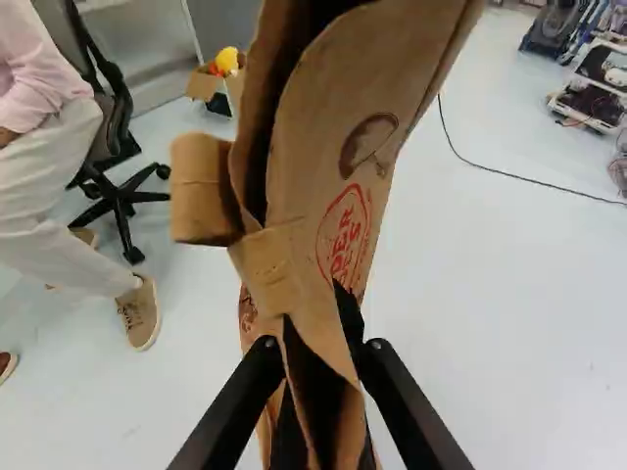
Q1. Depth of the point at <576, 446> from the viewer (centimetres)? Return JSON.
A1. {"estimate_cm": 69.0}

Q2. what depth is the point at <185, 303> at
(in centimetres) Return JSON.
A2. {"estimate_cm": 97.6}

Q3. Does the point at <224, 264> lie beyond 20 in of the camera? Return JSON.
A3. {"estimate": true}

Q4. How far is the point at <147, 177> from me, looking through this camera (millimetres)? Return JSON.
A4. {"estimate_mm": 1394}

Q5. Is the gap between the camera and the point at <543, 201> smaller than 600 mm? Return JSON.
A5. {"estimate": false}

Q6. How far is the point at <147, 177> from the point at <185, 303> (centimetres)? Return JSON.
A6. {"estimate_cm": 90.4}

